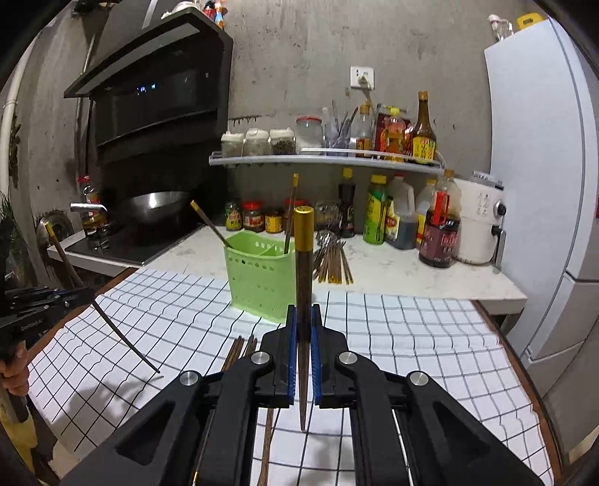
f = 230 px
### Does pixel <271, 218> or the green perforated holder at <260, 279> sit farther from the camera? Answer in a sentence.
That would be pixel <271, 218>.

### the camera and pixel <127, 179> more than 190 cm apart? Return a boolean.
false

### Which is nearer to us in this shot, pixel <401, 206> or the pale worktop at <393, 273>? Answer in a sentence.
Pretty sure it's the pale worktop at <393, 273>.

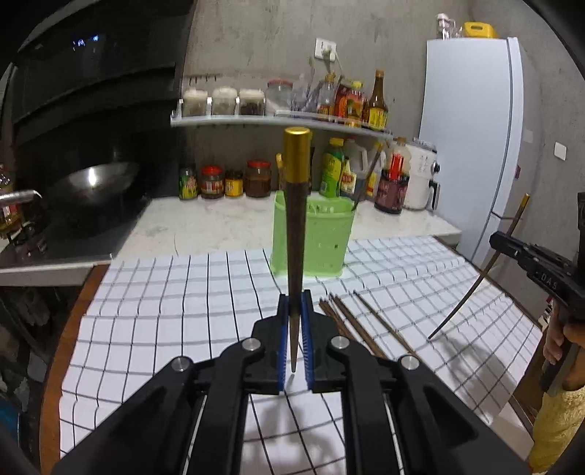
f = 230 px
### Does pixel <306, 90> or the checked cloth at <165, 311> sit farther from the camera? Answer in a sentence.
That would be pixel <306, 90>.

### the camera and pixel <423, 129> more than 40 cm apart? Return a boolean.
true

### Which is nearer to us in this shot, pixel <463, 225> or pixel <308, 325>? Answer in a sentence.
Pretty sure it's pixel <308, 325>.

